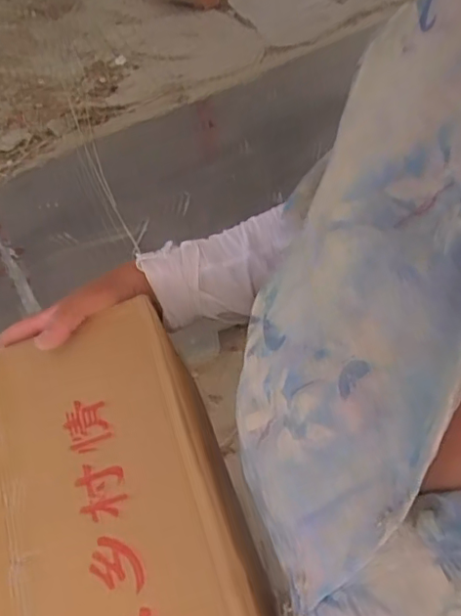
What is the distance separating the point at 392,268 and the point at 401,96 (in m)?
0.075

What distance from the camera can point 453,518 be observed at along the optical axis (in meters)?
0.233

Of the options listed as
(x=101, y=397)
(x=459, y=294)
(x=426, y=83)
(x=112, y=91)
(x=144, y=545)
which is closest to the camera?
(x=459, y=294)

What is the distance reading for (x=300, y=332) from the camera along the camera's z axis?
1.050 ft

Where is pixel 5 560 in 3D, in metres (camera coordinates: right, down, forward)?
(-0.159, 0.178, 0.394)

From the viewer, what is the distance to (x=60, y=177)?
0.895 metres

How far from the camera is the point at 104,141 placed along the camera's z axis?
2.912 ft

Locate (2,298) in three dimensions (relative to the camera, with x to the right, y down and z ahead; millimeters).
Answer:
(-420, -17, 1030)

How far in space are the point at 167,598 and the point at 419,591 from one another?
183 mm

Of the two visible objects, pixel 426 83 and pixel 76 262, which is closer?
pixel 426 83

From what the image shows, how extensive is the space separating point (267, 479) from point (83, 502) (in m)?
0.153

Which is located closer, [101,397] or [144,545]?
[144,545]

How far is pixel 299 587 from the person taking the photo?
12.66 inches

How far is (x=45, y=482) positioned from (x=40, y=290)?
0.690 meters

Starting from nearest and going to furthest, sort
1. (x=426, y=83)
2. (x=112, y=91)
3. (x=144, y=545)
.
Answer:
(x=426, y=83), (x=144, y=545), (x=112, y=91)

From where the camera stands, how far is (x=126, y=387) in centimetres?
45.1

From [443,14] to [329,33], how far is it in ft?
2.549

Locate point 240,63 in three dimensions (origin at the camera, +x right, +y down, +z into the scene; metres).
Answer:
(0.015, -0.389, 0.930)

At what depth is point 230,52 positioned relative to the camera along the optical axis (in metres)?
0.952

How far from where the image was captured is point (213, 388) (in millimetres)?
1495

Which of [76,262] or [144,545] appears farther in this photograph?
[76,262]

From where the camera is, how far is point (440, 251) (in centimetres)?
23.9

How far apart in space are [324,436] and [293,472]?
0.031 metres
